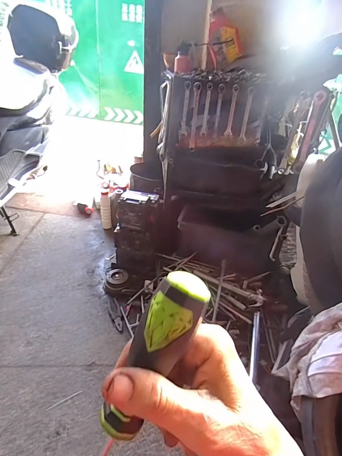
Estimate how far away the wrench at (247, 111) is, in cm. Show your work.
Edges: (252, 87), (241, 141)
Physical size across the view ≈ 18.6 cm
Size in pixels = sqrt((252 - 241)^2 + (141 - 87)^2) = 55 px
Focal length ≈ 270 px
Distance from the camera = focal length * physical size / size in pixels = 270 * 18.6 / 55 = 91.3 cm
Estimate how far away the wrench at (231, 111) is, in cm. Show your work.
Edges: (235, 84), (227, 137)
Physical size across the view ≈ 17.9 cm
Size in pixels = sqrt((235 - 227)^2 + (137 - 84)^2) = 54 px
Distance from the camera = focal length * physical size / size in pixels = 270 * 17.9 / 54 = 89.5 cm
